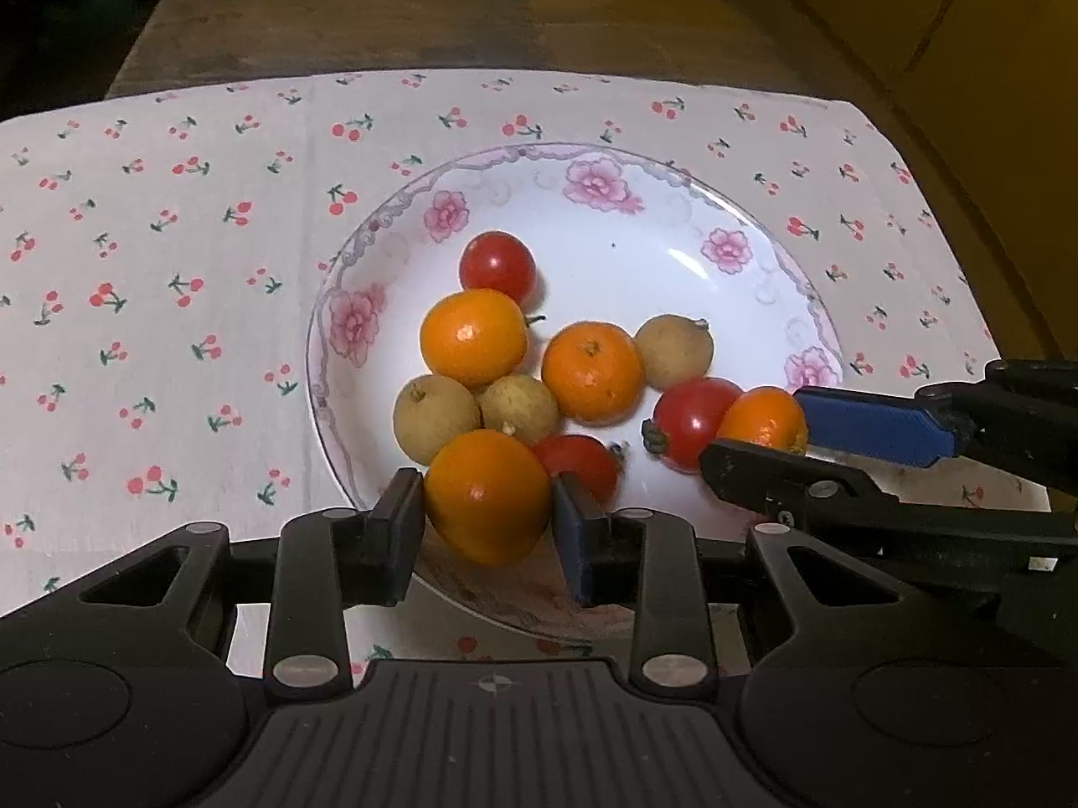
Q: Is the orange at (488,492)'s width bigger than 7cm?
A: no
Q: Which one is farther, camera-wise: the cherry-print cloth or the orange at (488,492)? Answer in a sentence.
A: Of the cherry-print cloth and the orange at (488,492), the one sitting further away is the cherry-print cloth.
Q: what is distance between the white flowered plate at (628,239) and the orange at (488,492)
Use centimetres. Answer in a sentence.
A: Measured in 3D, the distance from the white flowered plate at (628,239) to the orange at (488,492) is 14.5cm.
